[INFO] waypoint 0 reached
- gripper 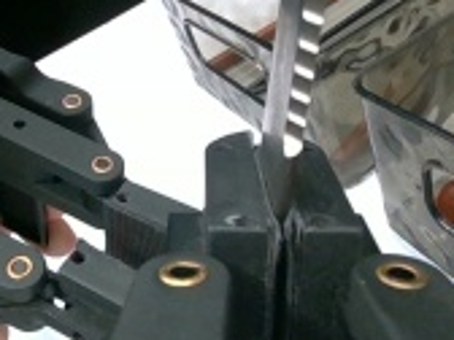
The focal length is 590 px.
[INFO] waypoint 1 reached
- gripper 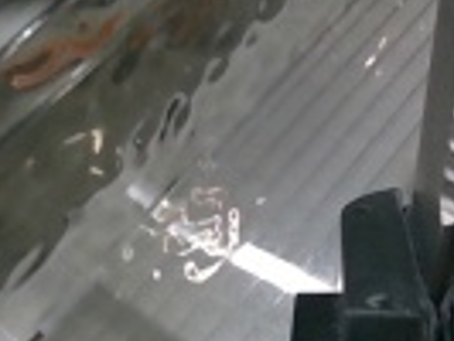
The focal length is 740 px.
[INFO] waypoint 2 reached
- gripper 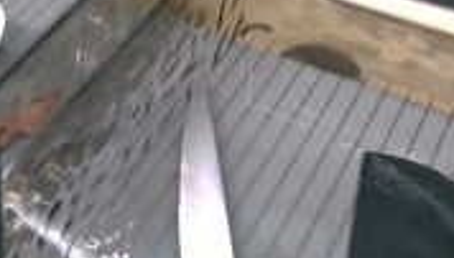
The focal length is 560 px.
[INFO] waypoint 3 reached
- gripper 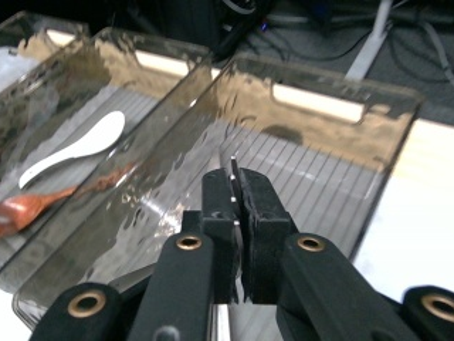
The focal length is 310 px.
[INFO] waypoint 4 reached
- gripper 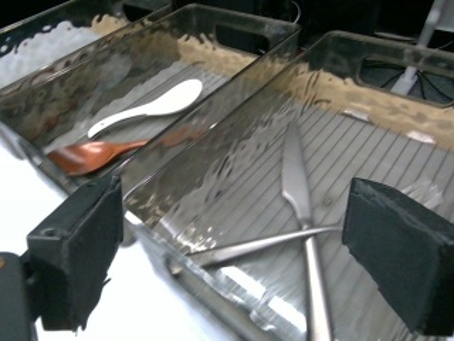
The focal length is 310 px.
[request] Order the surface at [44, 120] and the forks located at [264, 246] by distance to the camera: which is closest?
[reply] The forks located at [264, 246].
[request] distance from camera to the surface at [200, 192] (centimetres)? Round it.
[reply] 24 cm.
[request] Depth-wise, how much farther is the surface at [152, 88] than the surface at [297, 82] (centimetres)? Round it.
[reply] 9 cm.
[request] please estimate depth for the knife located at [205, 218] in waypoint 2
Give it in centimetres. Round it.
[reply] 23 cm.
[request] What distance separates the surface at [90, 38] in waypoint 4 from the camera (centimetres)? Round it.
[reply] 47 cm.
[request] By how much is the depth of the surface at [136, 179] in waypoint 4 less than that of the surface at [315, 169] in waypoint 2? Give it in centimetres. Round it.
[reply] 5 cm.
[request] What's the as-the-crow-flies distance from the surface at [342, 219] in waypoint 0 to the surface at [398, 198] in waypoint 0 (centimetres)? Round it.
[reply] 16 cm.
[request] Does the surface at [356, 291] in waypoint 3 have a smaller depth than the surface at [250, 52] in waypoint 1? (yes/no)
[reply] Yes.
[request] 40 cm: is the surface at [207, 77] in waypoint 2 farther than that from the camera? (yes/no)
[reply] No.
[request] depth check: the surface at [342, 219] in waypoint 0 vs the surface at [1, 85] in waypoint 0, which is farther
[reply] The surface at [1, 85] in waypoint 0.
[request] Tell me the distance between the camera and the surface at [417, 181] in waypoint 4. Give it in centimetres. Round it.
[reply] 27 cm.
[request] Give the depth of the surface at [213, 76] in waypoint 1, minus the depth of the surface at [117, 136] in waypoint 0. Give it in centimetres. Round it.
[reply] -11 cm.
